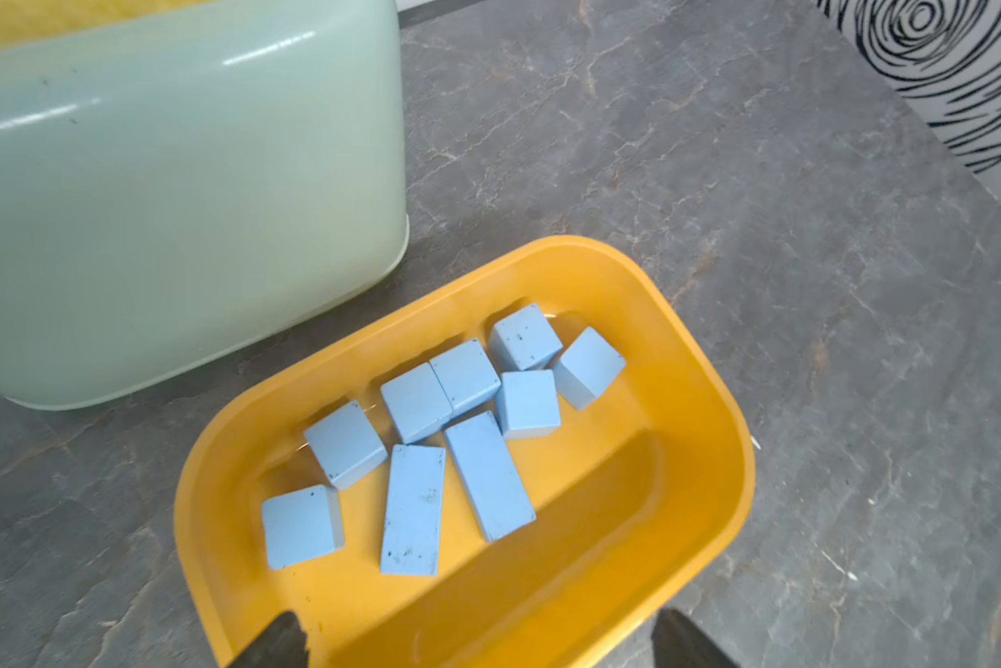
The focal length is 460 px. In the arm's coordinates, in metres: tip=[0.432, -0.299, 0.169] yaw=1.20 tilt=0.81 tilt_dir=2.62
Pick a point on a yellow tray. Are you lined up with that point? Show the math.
Yellow tray: pixel (714, 385)
Going straight down, the gripper lands at: (434, 564)
Offset right in the picture ≈ 0.139 m
Offset up in the picture ≈ 0.080 m
Picture right, in the arm's axes = (cos(yaw), sin(yaw)) = (cos(1.20), sin(1.20)) = (0.362, 0.932)
Picture up, in the arm's axes = (-sin(yaw), cos(yaw)) = (-0.932, 0.362)
Move = offset right × picture right + offset up × picture up = 0.139 × (0.362, 0.932) + 0.080 × (-0.932, 0.362) = (-0.024, 0.159) m
Target = tip + move = (0.432, -0.299) + (-0.024, 0.159) = (0.408, -0.140) m
Distance to move = √((-0.024)² + 0.159²) = 0.161 m
Lined up (within 0.02 m)? 0.161 ≥ 0.02, so no
